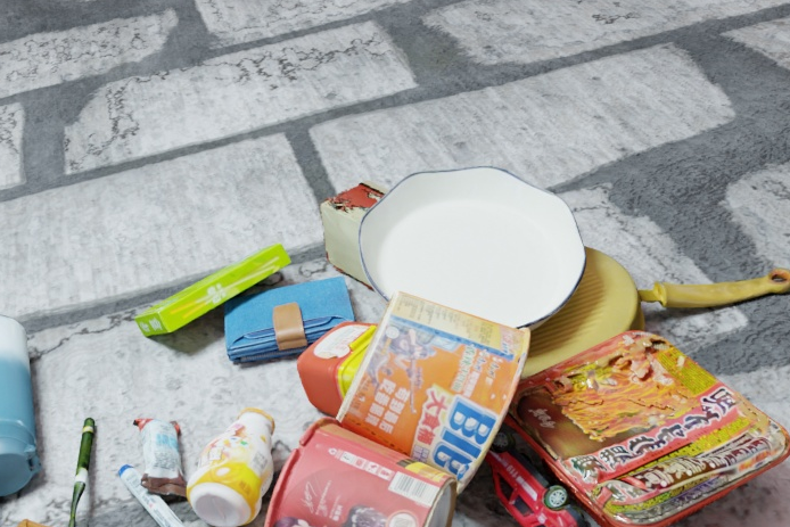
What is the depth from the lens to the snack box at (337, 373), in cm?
95.0
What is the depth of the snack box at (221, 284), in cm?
109.5
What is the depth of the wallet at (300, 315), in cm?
106.2
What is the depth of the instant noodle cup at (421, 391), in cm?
83.6
